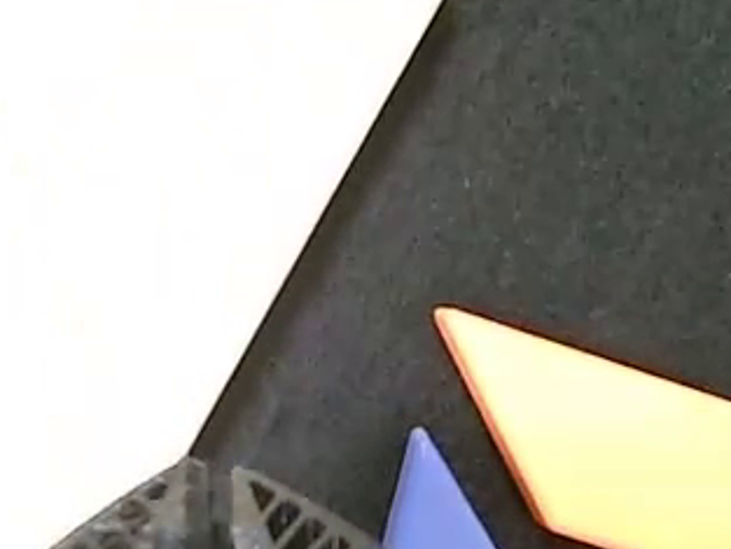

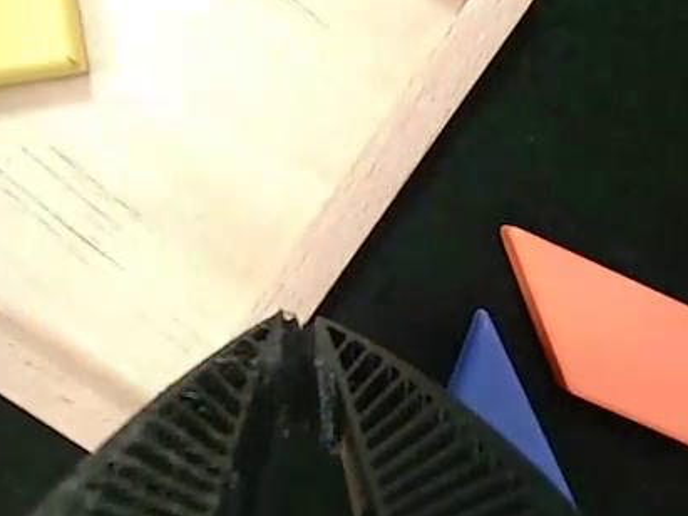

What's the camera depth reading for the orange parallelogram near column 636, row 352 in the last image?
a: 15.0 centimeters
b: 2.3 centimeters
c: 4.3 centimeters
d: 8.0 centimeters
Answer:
a: 15.0 centimeters
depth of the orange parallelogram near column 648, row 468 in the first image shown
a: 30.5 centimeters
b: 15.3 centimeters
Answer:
b: 15.3 centimeters
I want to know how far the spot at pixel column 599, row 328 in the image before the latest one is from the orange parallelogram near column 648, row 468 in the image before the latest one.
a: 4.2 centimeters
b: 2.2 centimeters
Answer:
b: 2.2 centimeters
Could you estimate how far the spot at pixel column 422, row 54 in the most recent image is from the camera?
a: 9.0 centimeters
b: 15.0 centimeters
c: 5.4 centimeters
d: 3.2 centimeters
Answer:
b: 15.0 centimeters
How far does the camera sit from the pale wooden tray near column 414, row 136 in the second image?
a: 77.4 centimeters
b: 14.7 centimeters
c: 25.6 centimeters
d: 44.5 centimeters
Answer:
b: 14.7 centimeters
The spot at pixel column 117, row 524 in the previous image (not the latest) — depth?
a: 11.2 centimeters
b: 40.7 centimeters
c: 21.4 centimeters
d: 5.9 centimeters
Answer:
a: 11.2 centimeters
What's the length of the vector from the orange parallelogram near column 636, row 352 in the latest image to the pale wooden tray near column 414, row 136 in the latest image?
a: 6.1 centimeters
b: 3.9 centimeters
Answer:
a: 6.1 centimeters
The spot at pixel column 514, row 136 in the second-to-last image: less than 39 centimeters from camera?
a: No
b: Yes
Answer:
b: Yes
